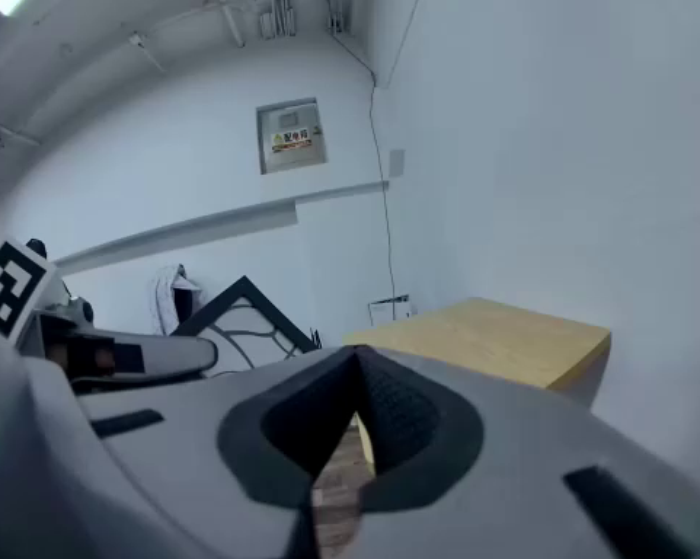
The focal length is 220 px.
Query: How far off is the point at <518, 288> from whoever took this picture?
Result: Estimated at 25.4 inches.
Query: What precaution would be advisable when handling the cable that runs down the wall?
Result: Avoid pulling or snagging it
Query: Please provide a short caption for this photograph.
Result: Wrist-camera view of a white-walled room
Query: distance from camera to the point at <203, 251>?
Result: Roughly 57.3 inches from the viewpoint.
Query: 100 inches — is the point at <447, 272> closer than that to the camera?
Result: Yes.
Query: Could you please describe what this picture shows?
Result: The picture shows a white-walled room seen over a grey and black gripper, with a light wooden surface on the right, a cable and a panel on the wall, and a dark-framed object and a hanging cloth on the left.
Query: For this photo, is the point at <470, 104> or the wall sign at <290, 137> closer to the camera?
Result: the point at <470, 104>
